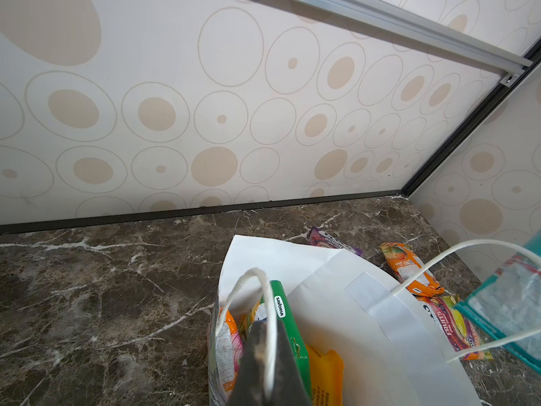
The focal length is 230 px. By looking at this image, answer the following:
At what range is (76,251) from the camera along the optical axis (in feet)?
1.322

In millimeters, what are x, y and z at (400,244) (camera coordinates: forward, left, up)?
(644, -366, -108)

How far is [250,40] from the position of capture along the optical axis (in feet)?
1.156

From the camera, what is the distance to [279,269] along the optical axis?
0.256 metres

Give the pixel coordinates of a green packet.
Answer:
(285,316)

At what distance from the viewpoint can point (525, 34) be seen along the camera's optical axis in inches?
21.53

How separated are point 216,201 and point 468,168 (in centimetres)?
80.2

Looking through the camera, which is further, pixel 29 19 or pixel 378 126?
pixel 378 126

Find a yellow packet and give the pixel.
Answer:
(326, 372)

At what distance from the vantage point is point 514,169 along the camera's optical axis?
649 mm

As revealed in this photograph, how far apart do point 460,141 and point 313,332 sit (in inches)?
31.17

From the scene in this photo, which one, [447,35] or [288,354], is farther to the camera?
[447,35]

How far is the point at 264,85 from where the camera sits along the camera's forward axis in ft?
1.364

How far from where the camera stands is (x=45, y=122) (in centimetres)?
32.9

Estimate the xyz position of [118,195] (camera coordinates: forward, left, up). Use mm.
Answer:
(464, 315, 15)

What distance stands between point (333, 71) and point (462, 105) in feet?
1.584

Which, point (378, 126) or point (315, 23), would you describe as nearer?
point (315, 23)

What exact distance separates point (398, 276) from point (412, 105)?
408 millimetres

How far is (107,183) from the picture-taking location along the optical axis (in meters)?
0.435
